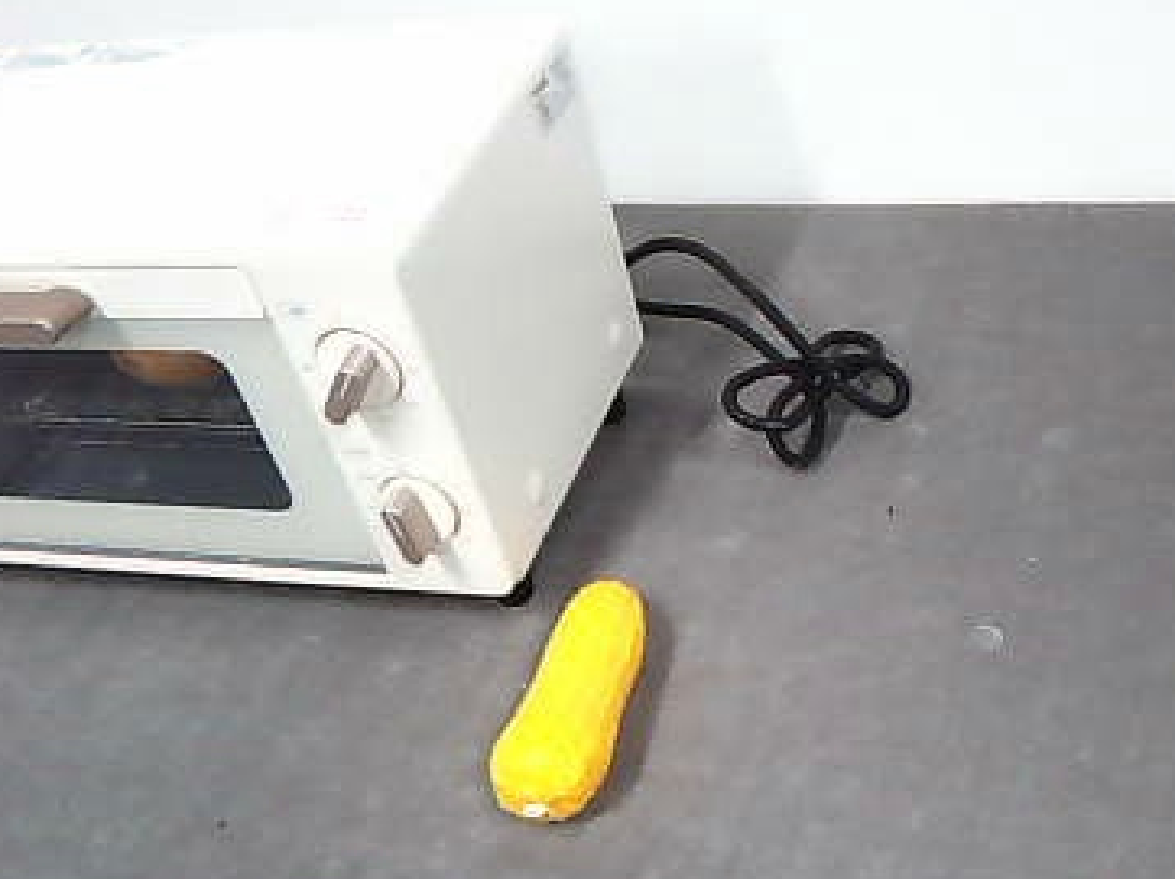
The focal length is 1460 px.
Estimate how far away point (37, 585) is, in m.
0.777
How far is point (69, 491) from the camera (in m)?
0.709
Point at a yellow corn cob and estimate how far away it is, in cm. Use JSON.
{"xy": [550, 760], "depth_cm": 58.6}
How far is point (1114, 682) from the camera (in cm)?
61.6
